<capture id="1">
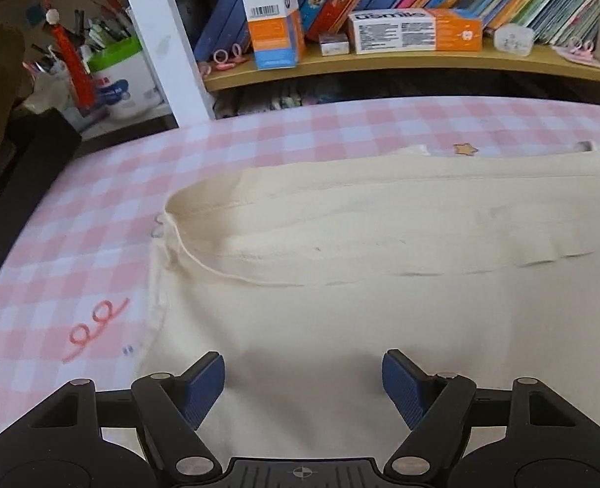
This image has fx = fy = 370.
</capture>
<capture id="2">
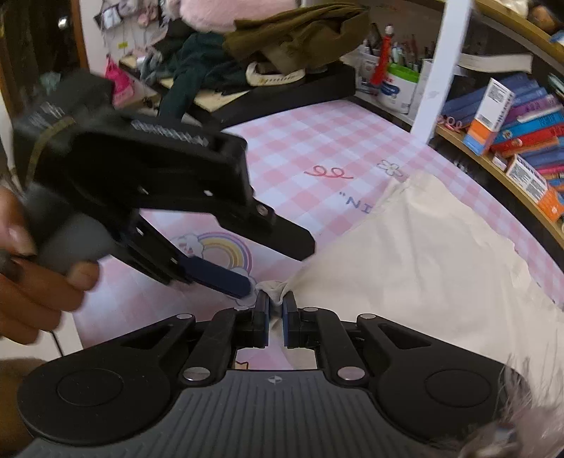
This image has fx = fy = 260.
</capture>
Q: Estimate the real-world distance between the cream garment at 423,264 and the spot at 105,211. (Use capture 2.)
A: roughly 27.1 cm
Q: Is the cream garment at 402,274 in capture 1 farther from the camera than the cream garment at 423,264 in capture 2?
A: no
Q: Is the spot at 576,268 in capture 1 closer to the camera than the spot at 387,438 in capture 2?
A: no
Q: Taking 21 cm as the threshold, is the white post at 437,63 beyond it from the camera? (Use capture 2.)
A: yes
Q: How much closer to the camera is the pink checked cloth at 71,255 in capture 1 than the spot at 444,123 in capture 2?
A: 12.9 cm
